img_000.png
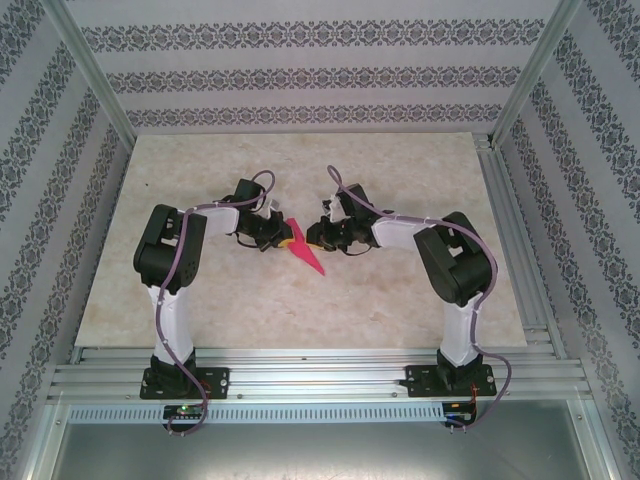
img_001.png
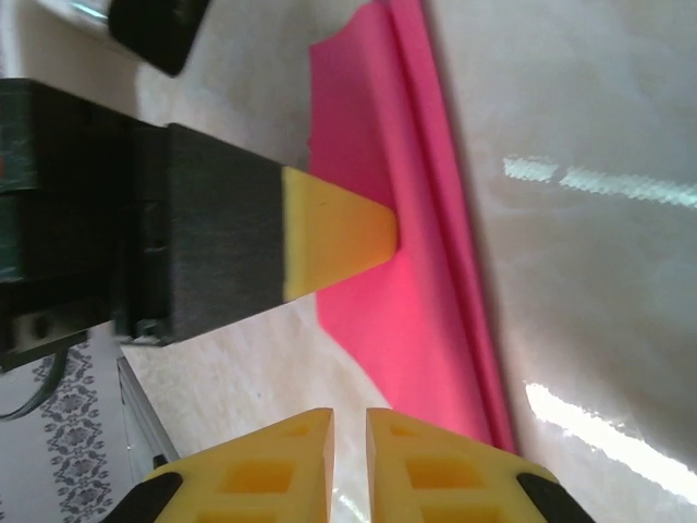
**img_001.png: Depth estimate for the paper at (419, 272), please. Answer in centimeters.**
~12.4 cm

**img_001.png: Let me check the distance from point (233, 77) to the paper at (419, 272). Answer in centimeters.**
~14.9 cm

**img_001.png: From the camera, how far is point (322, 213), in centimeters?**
~10.9 cm

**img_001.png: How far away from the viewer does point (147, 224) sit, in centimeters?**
~10.8 cm

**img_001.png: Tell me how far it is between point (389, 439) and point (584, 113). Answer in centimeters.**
~7.7 cm

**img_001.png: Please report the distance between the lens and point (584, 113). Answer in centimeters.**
~8.9 cm

